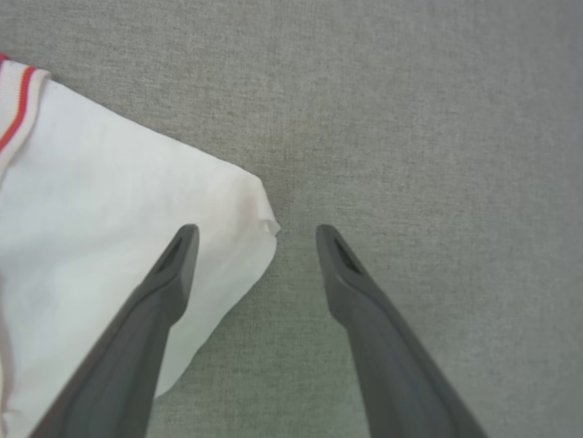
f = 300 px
What is the depth value of the spot at pixel <382, 188>, in millimetres?

about 158 millimetres

Between the spot at pixel <29, 31> and the spot at pixel <569, 309>, which is at greater depth?

the spot at pixel <569, 309>

I'd like the distance from the camera to the spot at pixel <495, 58>. Give it in millimetres.

about 189 millimetres

